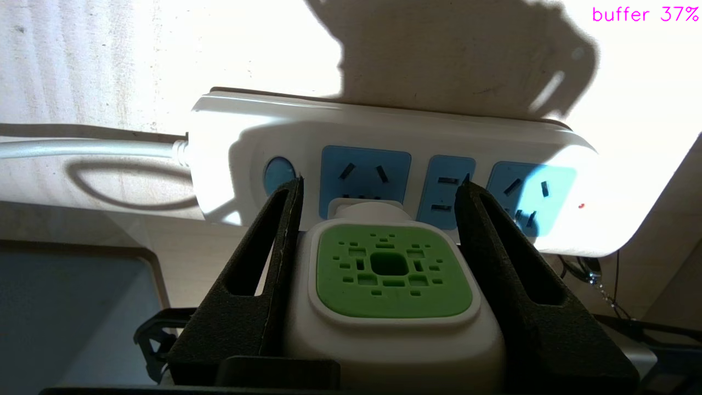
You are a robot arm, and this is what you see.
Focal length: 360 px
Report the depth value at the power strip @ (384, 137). 153 millimetres
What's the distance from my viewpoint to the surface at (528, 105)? 167 millimetres
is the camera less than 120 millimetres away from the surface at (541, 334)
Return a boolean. True
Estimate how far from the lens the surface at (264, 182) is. 165 millimetres
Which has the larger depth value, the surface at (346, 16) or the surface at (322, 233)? The surface at (346, 16)
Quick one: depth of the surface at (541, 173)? 161 millimetres
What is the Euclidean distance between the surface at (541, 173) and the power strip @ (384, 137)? 74 millimetres
